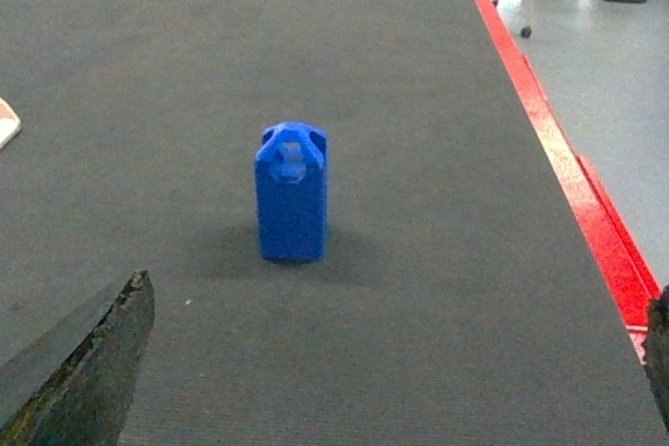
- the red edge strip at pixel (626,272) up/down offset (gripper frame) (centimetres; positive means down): +21.5
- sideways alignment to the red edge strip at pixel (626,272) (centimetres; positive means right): +18.8
